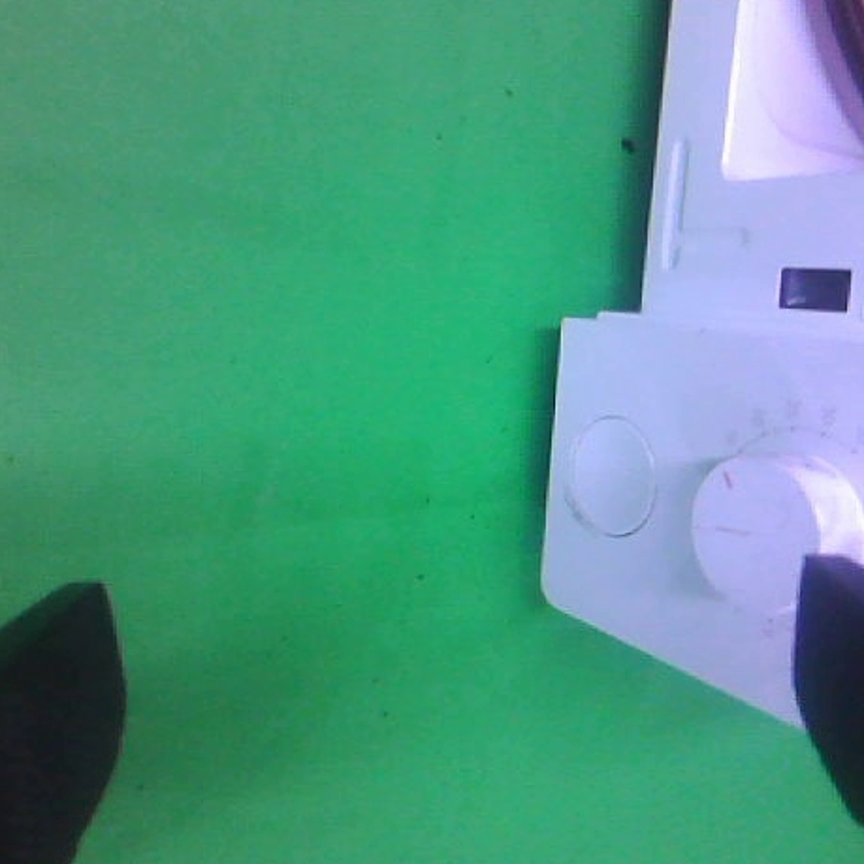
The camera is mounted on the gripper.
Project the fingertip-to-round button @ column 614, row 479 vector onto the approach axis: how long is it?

14.0 cm

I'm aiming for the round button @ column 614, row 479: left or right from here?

right

